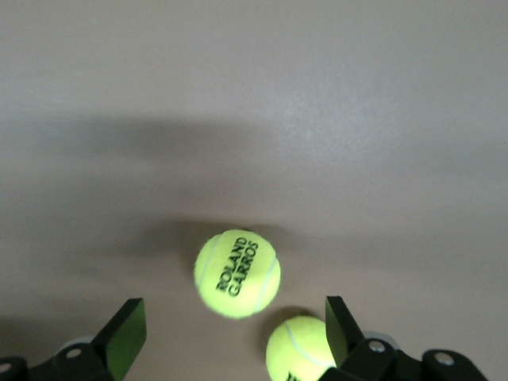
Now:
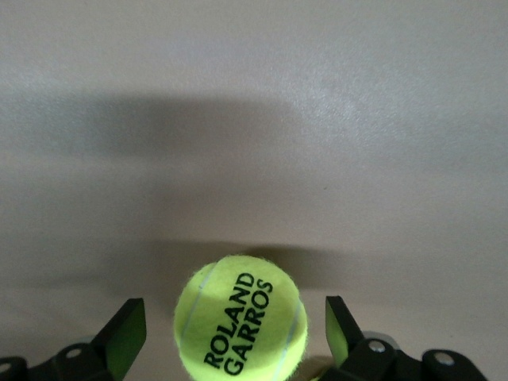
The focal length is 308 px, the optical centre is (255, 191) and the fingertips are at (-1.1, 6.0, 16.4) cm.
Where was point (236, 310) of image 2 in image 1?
[235, 257]
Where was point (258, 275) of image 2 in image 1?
[249, 239]
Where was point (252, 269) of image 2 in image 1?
[245, 236]
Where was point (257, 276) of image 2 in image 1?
[248, 239]
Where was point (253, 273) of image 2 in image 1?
[246, 237]
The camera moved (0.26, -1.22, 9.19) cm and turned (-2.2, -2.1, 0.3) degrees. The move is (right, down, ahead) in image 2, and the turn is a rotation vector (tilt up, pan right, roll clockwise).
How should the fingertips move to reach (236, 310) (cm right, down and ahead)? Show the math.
In image 1: (235, 257)
Lens distortion: small
Without the rotation = (235, 257) rotated by (2.2, 2.1, -0.3) degrees = (247, 245)
Parallax in y = 245 - 310 = -65 px
Pixels from centre = 245 - 191 = 54 px
Depth = (focal length · move down - pixels from centre · move ahead) / parallax = (308 · (-1.22) - 54 · 9.19) / (-65) = (-375.76 - 496.26) / (-65) = -872.02 / (-65) = 13.4 cm
Right of the camera = (x - centre x) · depth / focal length = (236 - 255) · 13.4 / 308 = -0.8 cm
Down from the camera = (y - centre y) · depth / focal length = (310 - 191) · 13.4 / 308 = 5.2 cm
Offset = (right, down, depth) - fingertips = (-0.8, 5.2, 13.4) - (-1.1, 6.0, 16.4) = (0.3, -0.8, -3.0) cm
Is that point where the fingertips would close? maybe
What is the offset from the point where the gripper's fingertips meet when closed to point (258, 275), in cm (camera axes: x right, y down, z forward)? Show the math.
In image 1: (249, 239)
Lens distortion: small
Without the rotation = (249, 239) rotated by (2.2, 2.1, -0.3) degrees = (261, 227)
Parallax in y = 227 - 275 = -48 px
Pixels from centre = 227 - 191 = 36 px
Depth = (focal length · move down - pixels from centre · move ahead) / parallax = (308 · (-1.22) - 36 · 9.19) / (-48) = (-375.76 - 330.84) / (-48) = -706.6 / (-48) = 14.7 cm
Right of the camera = (x - centre x) · depth / focal length = (258 - 255) · 14.7 / 308 = 0.1 cm
Down from the camera = (y - centre y) · depth / focal length = (275 - 191) · 14.7 / 308 = 4.0 cm
Offset = (right, down, depth) - fingertips = (0.1, 4.0, 14.7) - (-1.1, 6.0, 16.4) = (1.2, -2.0, -1.7) cm
Is that point where the fingertips would close? no
